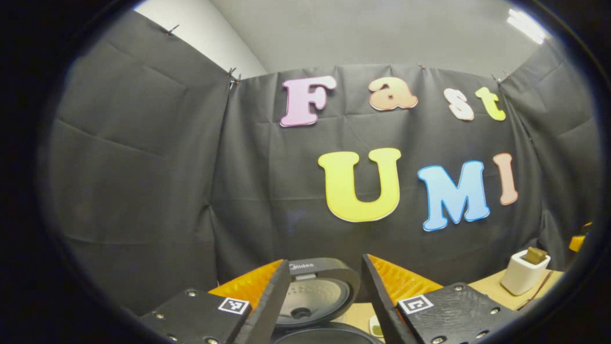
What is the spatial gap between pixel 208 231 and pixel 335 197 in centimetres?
66.6

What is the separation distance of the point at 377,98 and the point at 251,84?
85.4 centimetres

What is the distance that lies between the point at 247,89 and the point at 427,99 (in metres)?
1.148

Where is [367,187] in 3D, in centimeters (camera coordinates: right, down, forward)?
(26.7, 7.7, 77.4)

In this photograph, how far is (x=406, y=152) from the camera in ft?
2.534

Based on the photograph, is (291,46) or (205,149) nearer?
(205,149)

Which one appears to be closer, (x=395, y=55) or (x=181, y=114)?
(x=181, y=114)

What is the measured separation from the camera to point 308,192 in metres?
0.823

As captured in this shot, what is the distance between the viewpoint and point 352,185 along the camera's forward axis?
2.557 ft

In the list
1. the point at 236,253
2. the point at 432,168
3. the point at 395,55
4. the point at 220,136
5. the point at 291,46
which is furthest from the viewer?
the point at 291,46

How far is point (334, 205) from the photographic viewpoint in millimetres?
770

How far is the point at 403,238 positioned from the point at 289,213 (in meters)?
0.525

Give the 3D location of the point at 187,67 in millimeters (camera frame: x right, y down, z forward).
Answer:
(-712, -668, 748)

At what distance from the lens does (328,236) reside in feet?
2.449

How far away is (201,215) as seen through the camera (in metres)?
0.813

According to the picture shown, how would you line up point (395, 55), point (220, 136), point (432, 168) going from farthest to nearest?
point (395, 55)
point (220, 136)
point (432, 168)

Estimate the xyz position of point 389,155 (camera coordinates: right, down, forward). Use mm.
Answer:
(381, -86, 782)

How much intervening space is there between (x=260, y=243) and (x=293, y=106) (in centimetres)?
84.3

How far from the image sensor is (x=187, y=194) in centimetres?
75.8

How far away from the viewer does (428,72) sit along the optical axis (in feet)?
2.831

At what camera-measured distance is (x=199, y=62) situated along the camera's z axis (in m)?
0.833

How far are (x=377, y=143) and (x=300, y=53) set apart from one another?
243.3cm

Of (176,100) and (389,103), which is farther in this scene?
(389,103)
